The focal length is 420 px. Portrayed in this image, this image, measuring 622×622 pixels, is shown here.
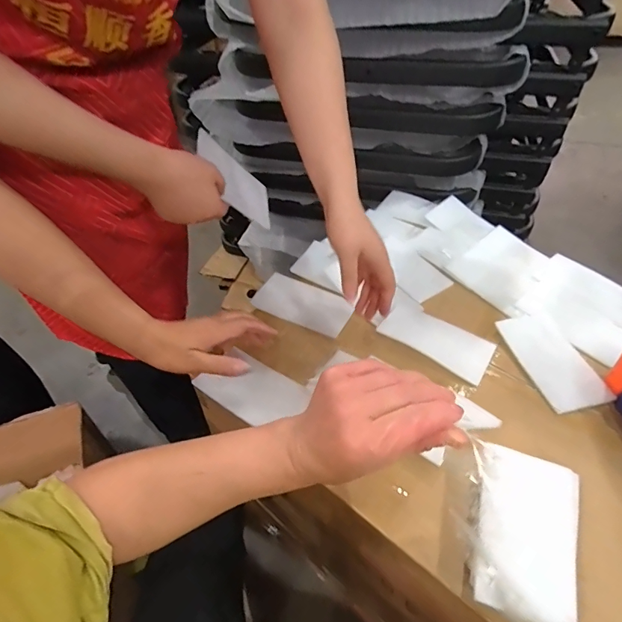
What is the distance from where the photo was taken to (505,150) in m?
0.921

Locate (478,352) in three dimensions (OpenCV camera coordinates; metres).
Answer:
(0.222, 0.055, 0.555)

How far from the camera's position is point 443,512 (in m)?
0.394

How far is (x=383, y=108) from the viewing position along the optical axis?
2.646ft

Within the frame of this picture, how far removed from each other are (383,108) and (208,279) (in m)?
0.820

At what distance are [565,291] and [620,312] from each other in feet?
0.247

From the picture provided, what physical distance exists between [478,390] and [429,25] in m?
0.585

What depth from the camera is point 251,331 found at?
48.4 centimetres

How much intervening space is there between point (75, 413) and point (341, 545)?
0.600 m

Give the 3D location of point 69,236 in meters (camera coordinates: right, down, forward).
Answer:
(-0.338, -0.104, 0.583)

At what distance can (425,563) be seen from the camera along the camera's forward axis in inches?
15.14

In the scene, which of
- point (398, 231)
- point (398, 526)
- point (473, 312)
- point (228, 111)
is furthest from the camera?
point (228, 111)

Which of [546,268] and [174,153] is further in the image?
[546,268]

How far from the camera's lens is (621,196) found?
1.986 m

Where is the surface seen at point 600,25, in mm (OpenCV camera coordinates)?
(522, -514, 751)

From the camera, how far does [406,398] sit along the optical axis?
0.258 metres

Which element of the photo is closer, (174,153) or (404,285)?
(174,153)

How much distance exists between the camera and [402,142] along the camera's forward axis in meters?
0.874

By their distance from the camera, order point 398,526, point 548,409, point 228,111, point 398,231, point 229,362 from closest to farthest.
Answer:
point 398,526 < point 229,362 < point 548,409 < point 398,231 < point 228,111

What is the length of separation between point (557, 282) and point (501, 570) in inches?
17.83

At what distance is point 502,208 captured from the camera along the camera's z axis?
1051 millimetres

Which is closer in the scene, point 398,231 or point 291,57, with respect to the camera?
point 291,57

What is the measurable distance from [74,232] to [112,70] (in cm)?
21.9
